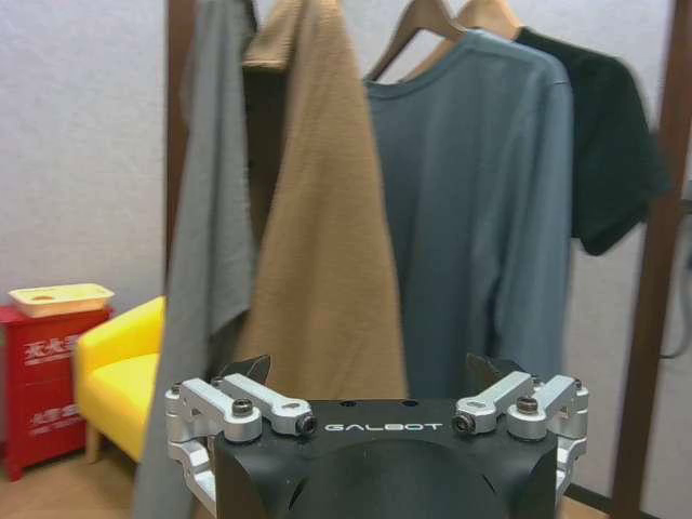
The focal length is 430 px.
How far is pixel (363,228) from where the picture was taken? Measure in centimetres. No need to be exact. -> 33 centimetres
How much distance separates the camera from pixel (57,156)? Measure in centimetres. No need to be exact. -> 154 centimetres
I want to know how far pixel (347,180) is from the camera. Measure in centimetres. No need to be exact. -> 34 centimetres
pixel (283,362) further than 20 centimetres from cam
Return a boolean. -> true
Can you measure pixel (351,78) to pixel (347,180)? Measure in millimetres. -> 82 millimetres
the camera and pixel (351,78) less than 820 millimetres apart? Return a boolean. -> true
